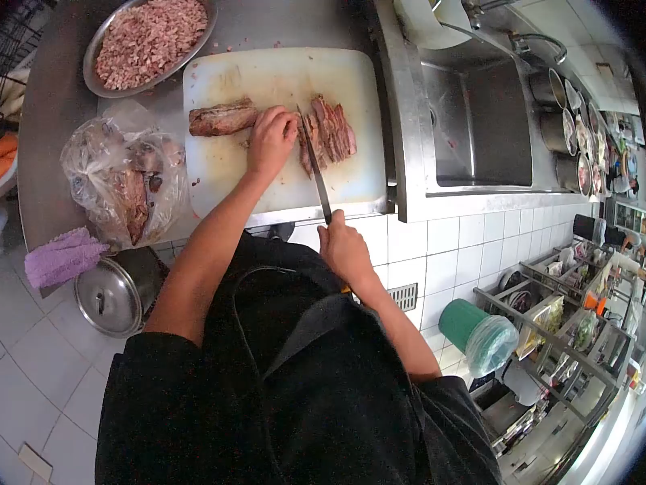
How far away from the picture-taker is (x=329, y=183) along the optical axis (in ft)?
1.569

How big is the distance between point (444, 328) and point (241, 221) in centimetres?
195.9

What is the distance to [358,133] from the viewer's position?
0.466 metres

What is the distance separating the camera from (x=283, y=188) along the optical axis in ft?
1.507

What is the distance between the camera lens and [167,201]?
378 mm

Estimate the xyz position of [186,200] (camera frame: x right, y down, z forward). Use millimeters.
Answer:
(-261, -85, 423)

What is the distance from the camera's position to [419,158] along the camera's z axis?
0.452m

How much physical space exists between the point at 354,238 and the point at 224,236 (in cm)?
21.1

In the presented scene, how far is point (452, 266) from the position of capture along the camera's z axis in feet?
5.375

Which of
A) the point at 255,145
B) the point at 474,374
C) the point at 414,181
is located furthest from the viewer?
the point at 474,374

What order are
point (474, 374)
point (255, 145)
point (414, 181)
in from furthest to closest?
point (474, 374)
point (414, 181)
point (255, 145)

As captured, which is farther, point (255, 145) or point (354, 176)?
point (354, 176)

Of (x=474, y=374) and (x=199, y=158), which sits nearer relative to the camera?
(x=199, y=158)

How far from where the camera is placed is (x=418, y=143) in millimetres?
445

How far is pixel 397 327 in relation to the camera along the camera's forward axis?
0.356 m

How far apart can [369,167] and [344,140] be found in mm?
86

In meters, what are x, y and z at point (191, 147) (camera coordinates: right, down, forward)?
(-0.244, -0.184, 0.397)

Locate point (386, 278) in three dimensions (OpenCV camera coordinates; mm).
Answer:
(400, 224, 1508)

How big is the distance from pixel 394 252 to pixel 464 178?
706 millimetres

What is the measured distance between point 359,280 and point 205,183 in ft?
1.077

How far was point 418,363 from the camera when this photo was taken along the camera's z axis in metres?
0.334

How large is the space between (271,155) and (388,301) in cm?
30.3
